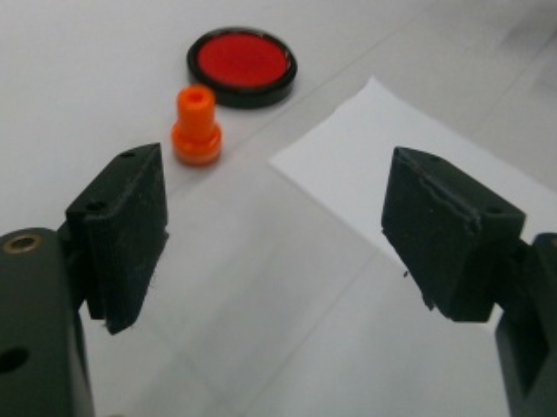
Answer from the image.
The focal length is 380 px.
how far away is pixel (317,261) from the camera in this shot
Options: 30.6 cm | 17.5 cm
17.5 cm
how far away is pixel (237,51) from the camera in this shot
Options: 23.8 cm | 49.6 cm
23.8 cm
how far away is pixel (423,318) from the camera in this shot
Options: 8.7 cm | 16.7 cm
16.7 cm
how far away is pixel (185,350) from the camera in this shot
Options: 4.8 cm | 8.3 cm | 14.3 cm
14.3 cm
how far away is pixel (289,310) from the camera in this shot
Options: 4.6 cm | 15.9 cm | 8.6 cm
15.9 cm
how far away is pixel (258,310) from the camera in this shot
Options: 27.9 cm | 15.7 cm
15.7 cm
